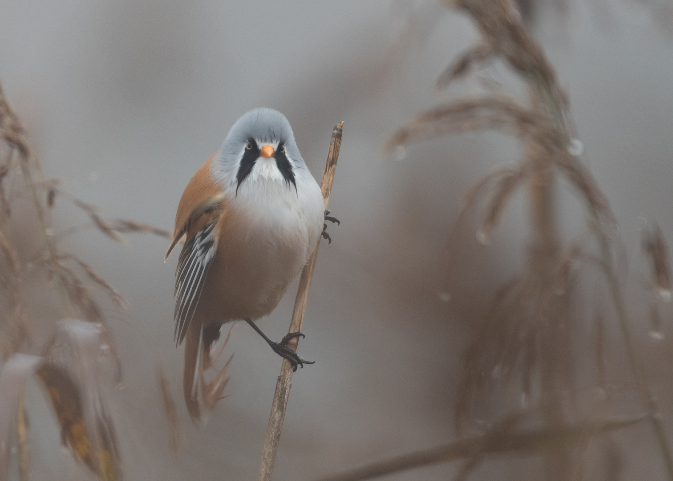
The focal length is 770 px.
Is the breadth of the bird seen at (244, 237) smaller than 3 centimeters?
Nope
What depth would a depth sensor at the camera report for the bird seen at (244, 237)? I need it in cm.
Approximately 26.0 centimeters
